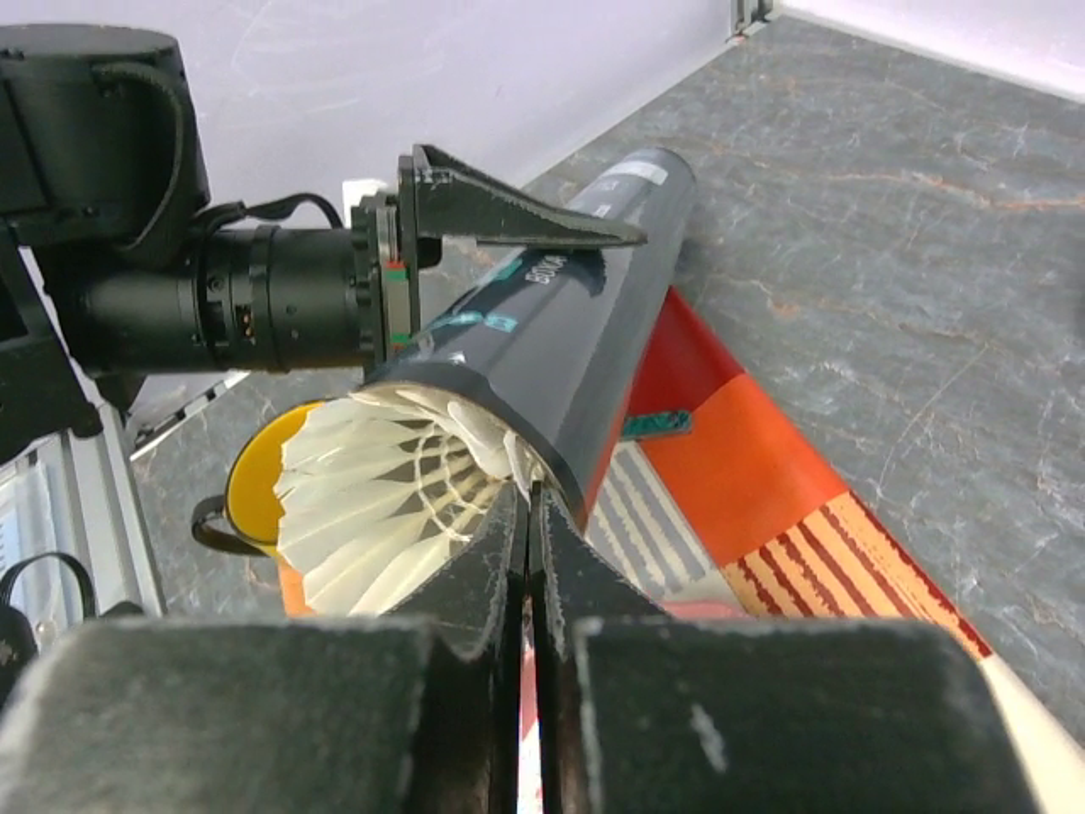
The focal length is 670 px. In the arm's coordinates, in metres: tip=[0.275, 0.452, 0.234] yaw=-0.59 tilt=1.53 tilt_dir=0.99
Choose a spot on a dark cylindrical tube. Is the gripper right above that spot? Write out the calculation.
Dark cylindrical tube: pixel (539, 346)
Where the gripper would land: (651, 721)
Gap right in the image ≈ 0.003 m
Gap up in the image ≈ 0.046 m
Image right, in the arm's axes = (cos(yaw), sin(yaw)) = (cos(-0.59), sin(-0.59)) = (0.831, -0.556)
Image up, in the arm's axes = (-sin(yaw), cos(yaw)) = (0.556, 0.831)
Move = gap right * image right + gap up * image up = 0.003 * (0.831, -0.556) + 0.046 * (0.556, 0.831) = (0.028, 0.037) m
Goal = tip + move = (0.275, 0.452) + (0.028, 0.037) = (0.303, 0.489) m
Length of the move = sqrt(0.028^2 + 0.037^2) = 0.046 m
Lined up (within 0.02 m)? 0.046 >= 0.02, so no
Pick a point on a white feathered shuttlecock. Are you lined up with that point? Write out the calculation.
White feathered shuttlecock: pixel (394, 470)
Where the gripper would land: (651, 721)
Gap right in the image ≈ -0.037 m
Gap up in the image ≈ 0.018 m
Image right, in the arm's axes = (cos(yaw), sin(yaw)) = (cos(-0.59), sin(-0.59)) = (0.831, -0.556)
Image up, in the arm's axes = (-sin(yaw), cos(yaw)) = (0.556, 0.831)
Move = gap right * image right + gap up * image up = -0.037 * (0.831, -0.556) + 0.018 * (0.556, 0.831) = (-0.021, 0.036) m
Goal = tip + move = (0.275, 0.452) + (-0.021, 0.036) = (0.254, 0.488) m
Length of the move = sqrt((-0.021)^2 + 0.036^2) = 0.042 m
Lined up (within 0.02 m)? 0.042 >= 0.02, so no
